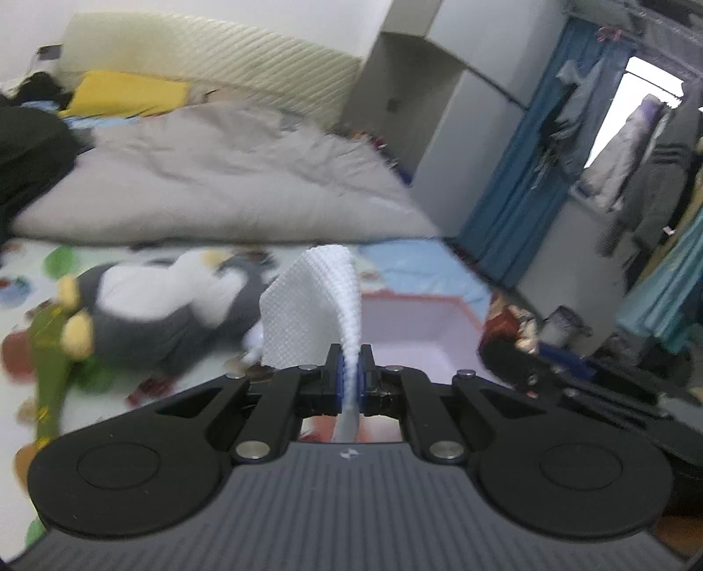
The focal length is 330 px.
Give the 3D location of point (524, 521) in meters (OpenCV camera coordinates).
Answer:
(0.028, 0.039, 0.036)

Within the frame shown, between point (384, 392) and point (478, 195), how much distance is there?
8.573 ft

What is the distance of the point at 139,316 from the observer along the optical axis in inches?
13.24

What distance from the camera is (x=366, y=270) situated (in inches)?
31.56

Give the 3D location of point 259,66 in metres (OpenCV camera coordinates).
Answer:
(-0.525, -1.193, 1.549)

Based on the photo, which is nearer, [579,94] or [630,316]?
[630,316]

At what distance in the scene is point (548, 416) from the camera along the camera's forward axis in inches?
2.58

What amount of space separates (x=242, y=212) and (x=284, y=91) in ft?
4.66

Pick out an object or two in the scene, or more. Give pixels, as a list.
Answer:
- white textured cloth (312, 314)
- green fabric stick (51, 365)

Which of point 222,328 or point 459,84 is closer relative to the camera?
point 222,328

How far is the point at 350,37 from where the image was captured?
66.31 inches

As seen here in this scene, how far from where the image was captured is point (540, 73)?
1.77 m

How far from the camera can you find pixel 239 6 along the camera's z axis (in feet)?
4.25

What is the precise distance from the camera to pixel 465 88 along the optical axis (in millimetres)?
1690

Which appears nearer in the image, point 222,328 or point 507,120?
point 222,328

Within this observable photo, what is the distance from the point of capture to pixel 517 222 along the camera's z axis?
85.51 inches

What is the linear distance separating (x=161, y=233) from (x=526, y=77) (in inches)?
94.33

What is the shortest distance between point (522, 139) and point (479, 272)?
3.633 feet
